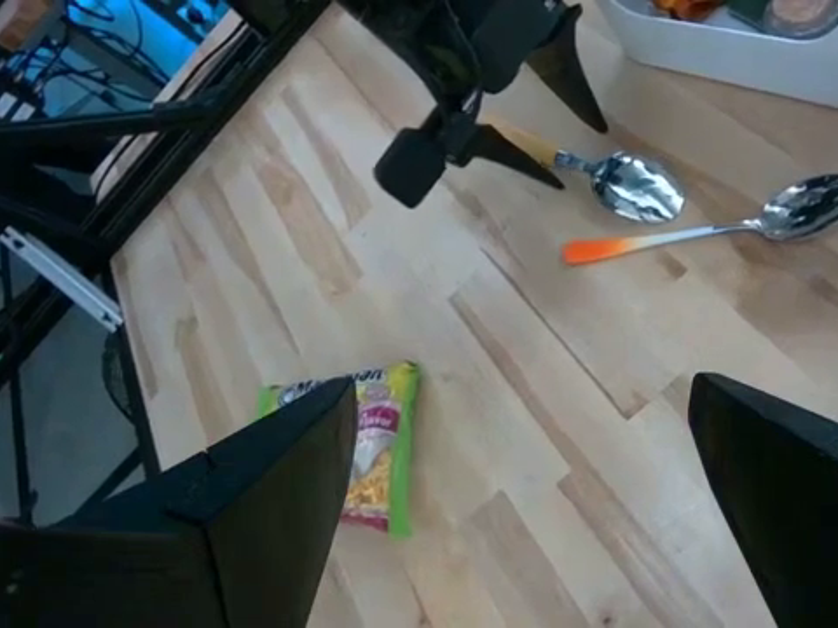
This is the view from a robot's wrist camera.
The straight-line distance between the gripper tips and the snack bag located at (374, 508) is 268 millimeters.
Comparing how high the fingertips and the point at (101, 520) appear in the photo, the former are higher.
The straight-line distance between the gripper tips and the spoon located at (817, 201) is 262 millimeters.
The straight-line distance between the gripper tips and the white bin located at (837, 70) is 290 millimeters.
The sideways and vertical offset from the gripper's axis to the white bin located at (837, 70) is 173 millimeters right and 70 millimeters up.
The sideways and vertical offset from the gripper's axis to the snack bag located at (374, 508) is 77 millimeters left and 178 millimeters down.
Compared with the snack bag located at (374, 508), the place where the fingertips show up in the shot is higher.
